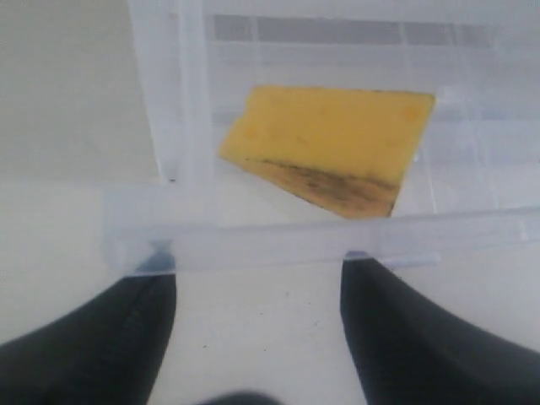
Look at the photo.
Question: Check which of the spot at (82, 325) and the spot at (497, 313) is farther from the camera. Answer in a sentence.
Answer: Of the two, the spot at (82, 325) and the spot at (497, 313), the farther is the spot at (497, 313).

Question: Check which of the spot at (99, 255) and the spot at (436, 338) is farther from the camera. Answer in a sentence.
Answer: Of the two, the spot at (99, 255) and the spot at (436, 338), the farther is the spot at (99, 255).

Question: Check which of the spot at (58, 122) and the spot at (268, 353) is farther from the camera. Answer in a sentence.
Answer: Of the two, the spot at (58, 122) and the spot at (268, 353), the farther is the spot at (58, 122).

Question: Let me know the depth of the spot at (167, 171). Roughly is fine. Answer in a sentence.
Answer: Looking through the camera, the spot at (167, 171) is about 32 centimetres away.

Question: Find the real distance, not the image one, between the spot at (436, 338) and the spot at (497, 313). Roughly is fine. Answer in a sentence.
Answer: The segment joining the spot at (436, 338) and the spot at (497, 313) has a length of 29 centimetres.

Question: Please give distance of the spot at (268, 353) from the spot at (99, 255). Roughly is fine. Answer in a sentence.
Answer: Between the spot at (268, 353) and the spot at (99, 255), the distance is 14 centimetres.

